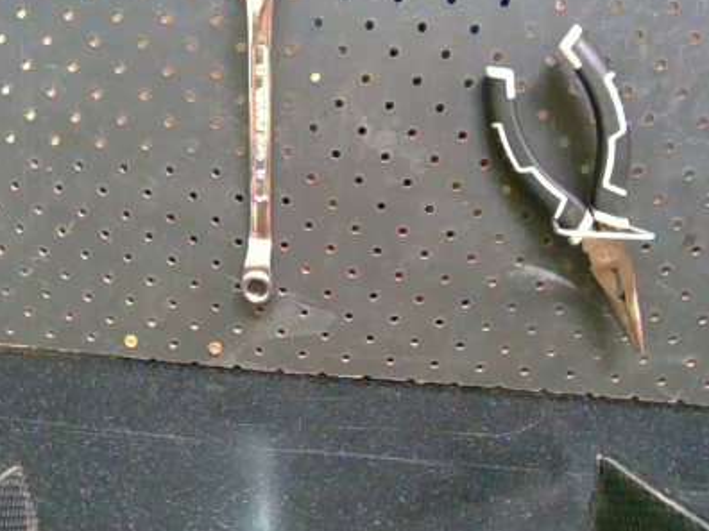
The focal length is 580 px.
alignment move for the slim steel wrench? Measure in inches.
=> left: 1.3 inches; up: 1.8 inches
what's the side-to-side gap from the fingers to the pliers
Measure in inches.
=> right: 5.4 inches
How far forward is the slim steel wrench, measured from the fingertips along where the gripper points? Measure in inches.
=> approx. 9.4 inches
